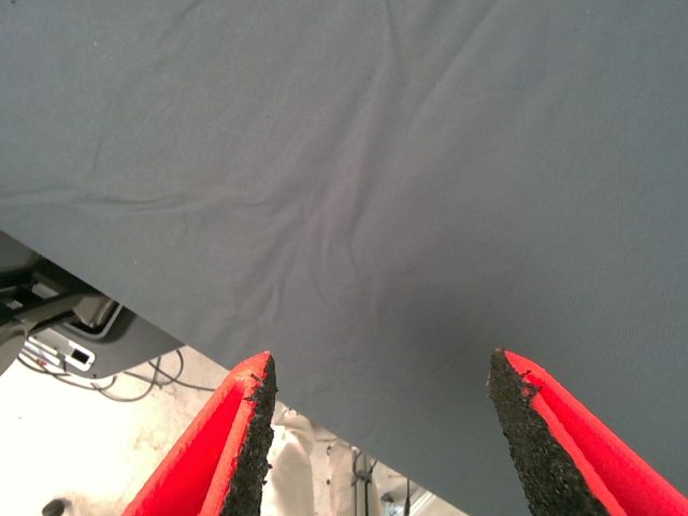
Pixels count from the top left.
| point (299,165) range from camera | 0.293 metres |
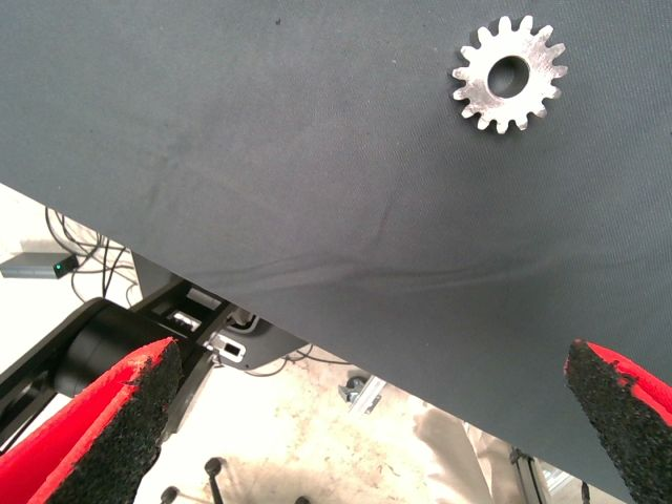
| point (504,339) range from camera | 0.230 metres |
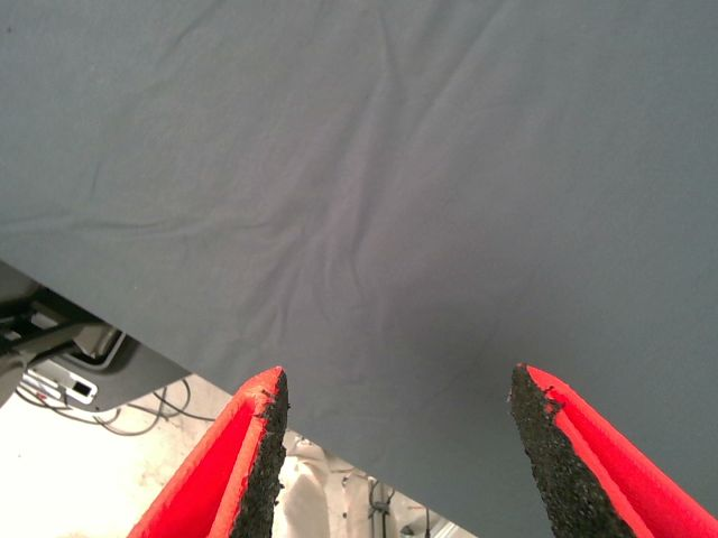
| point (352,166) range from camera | 0.300 metres |
